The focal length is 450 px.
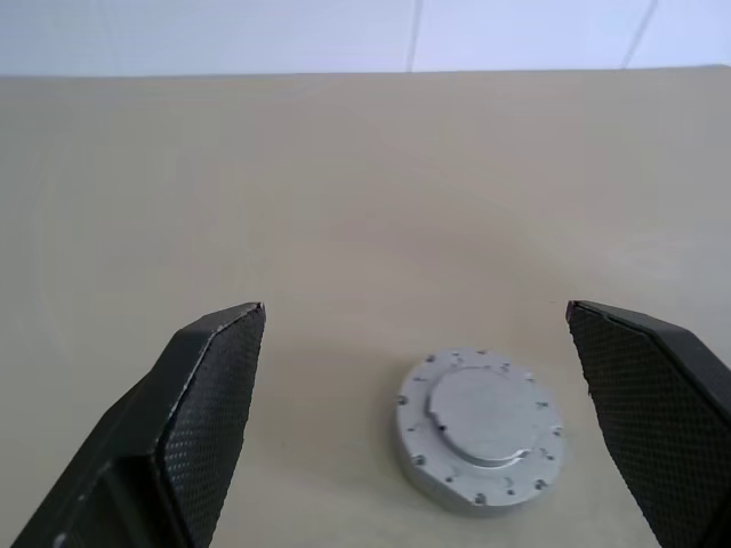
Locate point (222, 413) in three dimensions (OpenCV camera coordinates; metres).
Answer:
(-0.024, 0.023, 0.075)

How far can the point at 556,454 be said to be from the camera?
9.46 inches

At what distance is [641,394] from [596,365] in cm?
1.7

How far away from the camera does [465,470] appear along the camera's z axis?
9.25 inches

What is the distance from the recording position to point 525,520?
9.99 inches

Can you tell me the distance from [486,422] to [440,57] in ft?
1.69

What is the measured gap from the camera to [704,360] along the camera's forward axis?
0.221ft

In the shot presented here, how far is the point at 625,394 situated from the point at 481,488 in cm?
17.5

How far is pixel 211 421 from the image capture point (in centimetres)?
7.1

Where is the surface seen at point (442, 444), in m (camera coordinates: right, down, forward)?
(0.040, 0.090, 0.242)

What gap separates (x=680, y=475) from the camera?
67 millimetres

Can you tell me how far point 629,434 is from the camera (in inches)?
3.13

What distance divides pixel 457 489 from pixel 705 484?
0.612 ft

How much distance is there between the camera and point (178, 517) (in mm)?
62

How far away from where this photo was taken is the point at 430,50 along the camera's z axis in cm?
59.0

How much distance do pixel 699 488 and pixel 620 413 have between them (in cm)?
2.0

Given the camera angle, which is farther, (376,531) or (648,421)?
(376,531)

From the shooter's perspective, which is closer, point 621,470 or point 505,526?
point 621,470

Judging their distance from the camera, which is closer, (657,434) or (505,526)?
(657,434)

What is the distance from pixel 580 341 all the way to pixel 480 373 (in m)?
0.17

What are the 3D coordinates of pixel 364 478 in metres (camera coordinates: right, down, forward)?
(-0.002, 0.112, 0.249)
